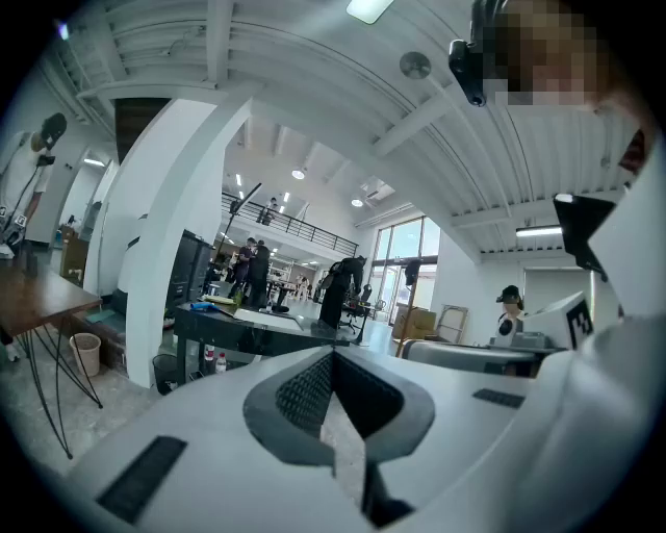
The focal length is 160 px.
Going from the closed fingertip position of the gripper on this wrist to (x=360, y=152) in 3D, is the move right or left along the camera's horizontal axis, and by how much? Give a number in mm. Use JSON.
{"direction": "right", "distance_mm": 318}

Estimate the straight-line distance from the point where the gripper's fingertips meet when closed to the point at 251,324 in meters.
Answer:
0.84

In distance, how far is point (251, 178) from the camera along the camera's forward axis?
241.20 inches

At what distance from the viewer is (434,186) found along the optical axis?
189.8 cm

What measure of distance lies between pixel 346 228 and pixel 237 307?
7420 millimetres

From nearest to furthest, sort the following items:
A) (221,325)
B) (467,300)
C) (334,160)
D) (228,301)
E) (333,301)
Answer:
(221,325) < (228,301) < (333,301) < (467,300) < (334,160)

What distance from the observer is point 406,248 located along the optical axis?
19.353ft

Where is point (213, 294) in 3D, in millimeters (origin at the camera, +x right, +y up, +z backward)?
(-835, -180, -956)

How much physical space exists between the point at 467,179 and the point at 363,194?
19.142 feet

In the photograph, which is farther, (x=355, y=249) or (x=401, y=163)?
(x=355, y=249)

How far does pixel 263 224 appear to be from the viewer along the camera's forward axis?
6.36 metres

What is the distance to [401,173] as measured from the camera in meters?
1.70

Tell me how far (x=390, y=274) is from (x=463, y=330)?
3576 mm

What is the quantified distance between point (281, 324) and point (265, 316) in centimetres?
15.7

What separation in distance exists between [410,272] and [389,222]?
592.8 cm

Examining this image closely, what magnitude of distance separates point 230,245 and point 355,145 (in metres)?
7.11

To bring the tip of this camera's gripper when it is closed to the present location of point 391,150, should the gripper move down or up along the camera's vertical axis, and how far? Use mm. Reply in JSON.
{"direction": "up", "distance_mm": 1365}

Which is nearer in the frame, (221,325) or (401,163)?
(221,325)

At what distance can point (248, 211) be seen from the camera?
626.4 centimetres

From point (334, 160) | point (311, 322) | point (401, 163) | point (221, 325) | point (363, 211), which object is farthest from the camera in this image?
point (363, 211)

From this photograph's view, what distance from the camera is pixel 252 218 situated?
6.36 m

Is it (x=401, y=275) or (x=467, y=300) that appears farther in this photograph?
(x=401, y=275)

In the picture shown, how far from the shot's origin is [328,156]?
5.44m

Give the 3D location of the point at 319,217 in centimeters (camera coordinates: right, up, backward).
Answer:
(-55.3, 250.3, -734.7)

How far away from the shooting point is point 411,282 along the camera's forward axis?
4.789 feet

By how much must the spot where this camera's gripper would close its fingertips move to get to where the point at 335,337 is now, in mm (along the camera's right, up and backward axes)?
(19, -397, -863)

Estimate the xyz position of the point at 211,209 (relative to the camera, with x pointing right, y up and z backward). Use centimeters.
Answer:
(-281.9, 139.5, -304.7)
